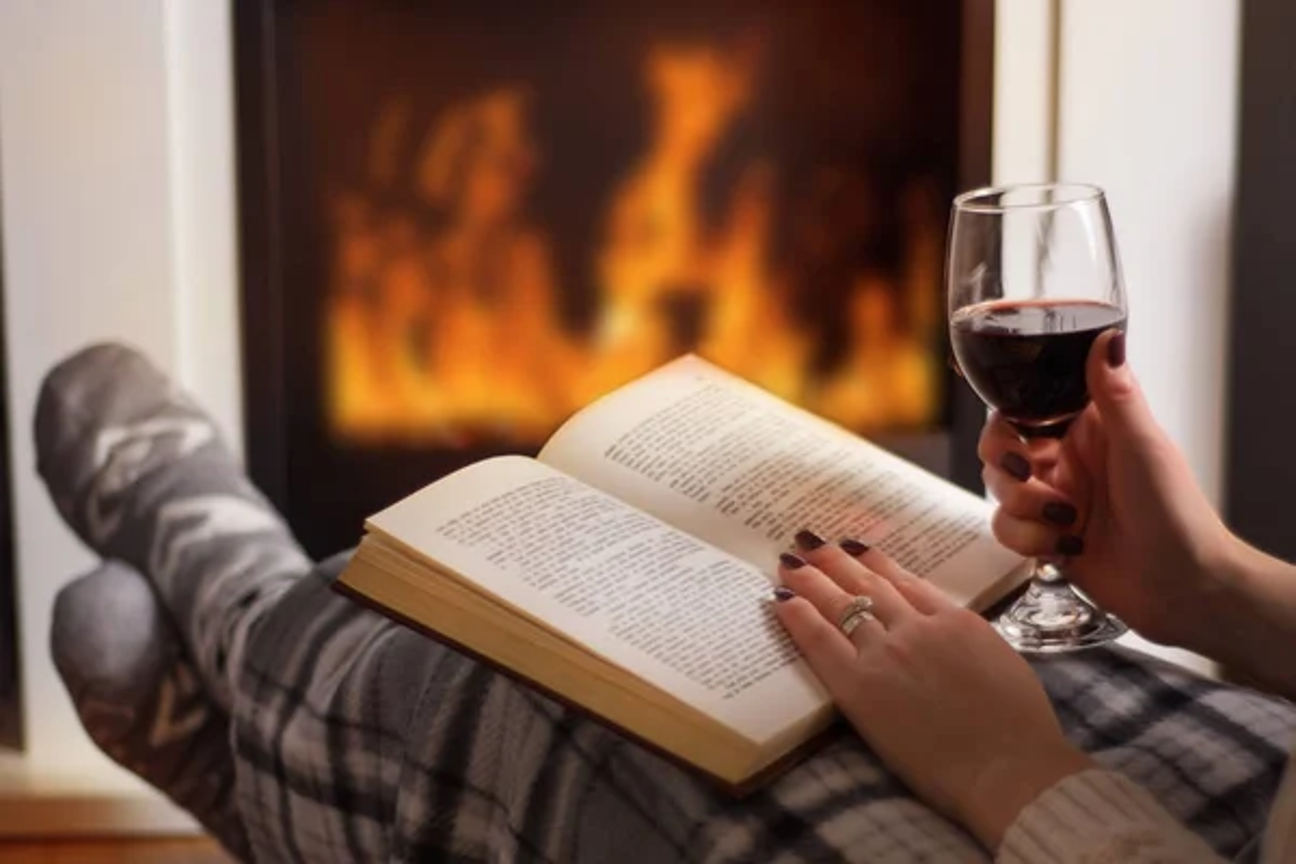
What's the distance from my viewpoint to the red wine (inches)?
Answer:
39.2 inches.
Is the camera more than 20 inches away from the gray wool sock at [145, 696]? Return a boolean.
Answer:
True
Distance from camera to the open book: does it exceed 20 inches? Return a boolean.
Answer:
True
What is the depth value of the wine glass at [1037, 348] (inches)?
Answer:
39.1 inches.
